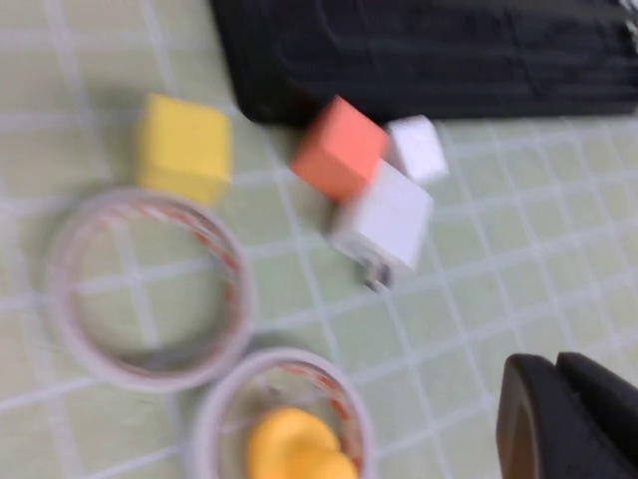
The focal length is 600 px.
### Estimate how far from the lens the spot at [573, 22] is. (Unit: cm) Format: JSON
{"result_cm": 52.3}

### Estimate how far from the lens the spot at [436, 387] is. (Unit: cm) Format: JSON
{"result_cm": 36.1}

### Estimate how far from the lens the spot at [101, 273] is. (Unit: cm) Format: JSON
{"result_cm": 28.6}

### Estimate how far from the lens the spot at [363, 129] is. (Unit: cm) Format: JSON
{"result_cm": 34.2}

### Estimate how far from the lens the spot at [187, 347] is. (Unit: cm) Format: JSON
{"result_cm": 29.6}

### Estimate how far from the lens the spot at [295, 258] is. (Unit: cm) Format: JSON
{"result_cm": 34.1}

